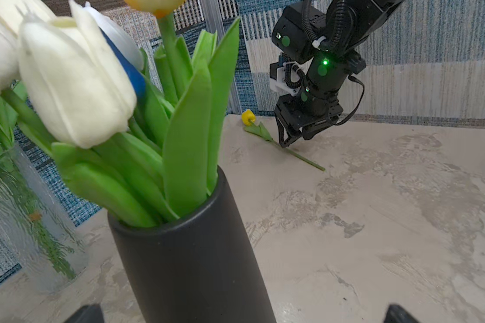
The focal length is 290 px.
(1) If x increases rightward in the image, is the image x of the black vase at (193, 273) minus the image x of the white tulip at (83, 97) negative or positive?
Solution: Positive.
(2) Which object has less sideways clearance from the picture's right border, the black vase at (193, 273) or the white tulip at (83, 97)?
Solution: The black vase.
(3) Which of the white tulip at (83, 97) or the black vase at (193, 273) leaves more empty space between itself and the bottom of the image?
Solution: The white tulip.
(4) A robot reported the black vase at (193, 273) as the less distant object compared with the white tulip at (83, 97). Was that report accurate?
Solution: No.
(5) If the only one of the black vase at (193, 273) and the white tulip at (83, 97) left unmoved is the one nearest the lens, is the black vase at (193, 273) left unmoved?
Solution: No.
